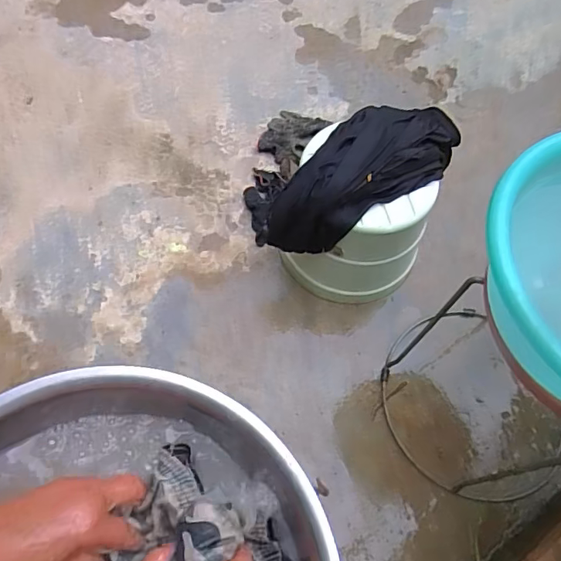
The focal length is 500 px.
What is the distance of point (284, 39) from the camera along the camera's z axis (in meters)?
1.39

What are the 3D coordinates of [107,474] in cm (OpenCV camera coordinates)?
(-14.8, 16.5, 42.3)

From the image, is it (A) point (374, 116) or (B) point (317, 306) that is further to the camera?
(B) point (317, 306)

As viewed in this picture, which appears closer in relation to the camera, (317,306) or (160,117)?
(317,306)

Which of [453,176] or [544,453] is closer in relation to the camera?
[544,453]

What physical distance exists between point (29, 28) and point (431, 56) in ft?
3.66

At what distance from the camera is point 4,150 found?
1.18 metres

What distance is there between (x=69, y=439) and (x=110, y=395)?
2.35 inches

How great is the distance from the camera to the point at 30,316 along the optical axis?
3.300ft

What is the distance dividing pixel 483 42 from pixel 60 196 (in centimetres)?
125.2

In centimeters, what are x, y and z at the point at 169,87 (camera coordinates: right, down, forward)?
(-29.5, -51.2, 131.2)

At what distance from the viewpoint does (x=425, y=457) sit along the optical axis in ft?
3.06

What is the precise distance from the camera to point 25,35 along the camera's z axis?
4.343 ft

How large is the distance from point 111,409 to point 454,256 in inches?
34.93

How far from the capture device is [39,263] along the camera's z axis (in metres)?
1.05

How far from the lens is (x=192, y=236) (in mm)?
1097

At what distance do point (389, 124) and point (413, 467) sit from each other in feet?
2.07

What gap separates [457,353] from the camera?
3.581 feet

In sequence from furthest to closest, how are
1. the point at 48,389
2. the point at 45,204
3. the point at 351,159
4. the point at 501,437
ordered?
the point at 45,204 > the point at 501,437 > the point at 351,159 > the point at 48,389

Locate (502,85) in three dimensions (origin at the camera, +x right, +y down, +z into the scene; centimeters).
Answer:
(62.4, -54.8, 139.4)

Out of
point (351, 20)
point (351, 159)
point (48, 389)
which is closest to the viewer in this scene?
point (48, 389)

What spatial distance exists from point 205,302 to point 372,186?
0.42 meters

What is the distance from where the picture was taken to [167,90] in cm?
131.3
